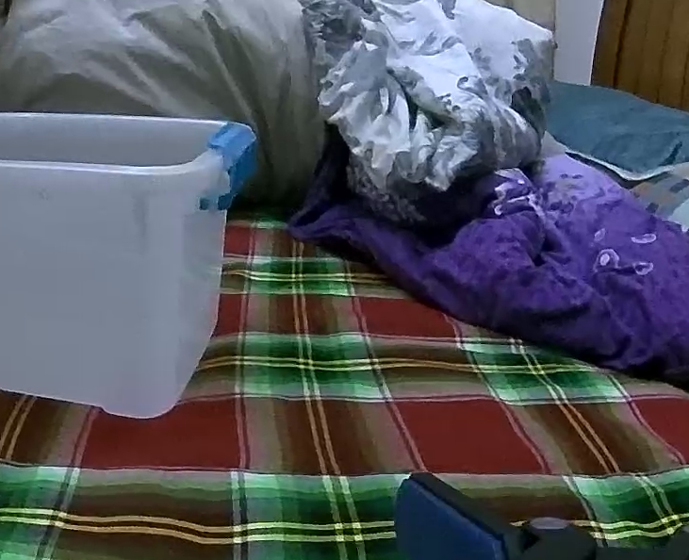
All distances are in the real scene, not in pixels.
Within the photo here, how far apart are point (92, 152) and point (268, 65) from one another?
0.820 ft

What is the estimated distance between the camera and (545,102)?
2.306 feet

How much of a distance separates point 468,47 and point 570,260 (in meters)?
0.27

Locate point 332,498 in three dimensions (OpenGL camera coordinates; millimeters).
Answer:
(-3, -97, -307)

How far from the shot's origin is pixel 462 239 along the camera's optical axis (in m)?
0.55

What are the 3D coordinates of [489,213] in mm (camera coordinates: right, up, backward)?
(123, 55, -581)

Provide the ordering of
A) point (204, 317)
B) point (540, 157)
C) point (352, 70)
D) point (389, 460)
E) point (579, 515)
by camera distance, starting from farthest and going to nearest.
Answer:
1. point (540, 157)
2. point (352, 70)
3. point (204, 317)
4. point (389, 460)
5. point (579, 515)

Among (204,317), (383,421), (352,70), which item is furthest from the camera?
(352,70)

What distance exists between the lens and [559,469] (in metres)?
0.34

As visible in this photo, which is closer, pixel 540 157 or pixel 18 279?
pixel 18 279

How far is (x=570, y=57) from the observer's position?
204.7 centimetres

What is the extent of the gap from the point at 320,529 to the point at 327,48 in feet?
1.65

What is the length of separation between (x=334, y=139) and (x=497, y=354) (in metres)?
0.32

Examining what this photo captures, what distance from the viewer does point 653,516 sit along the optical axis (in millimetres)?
311

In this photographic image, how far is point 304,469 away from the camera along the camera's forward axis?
1.080 ft

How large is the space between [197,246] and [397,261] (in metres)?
0.23

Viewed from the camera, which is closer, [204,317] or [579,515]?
[579,515]

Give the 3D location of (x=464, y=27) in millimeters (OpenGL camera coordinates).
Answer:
(138, 267, -718)

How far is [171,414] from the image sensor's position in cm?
36.6

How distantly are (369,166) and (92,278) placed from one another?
1.044 feet

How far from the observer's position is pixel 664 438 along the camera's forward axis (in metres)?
0.38

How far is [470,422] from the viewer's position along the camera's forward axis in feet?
1.25

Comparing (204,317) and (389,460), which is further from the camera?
(204,317)
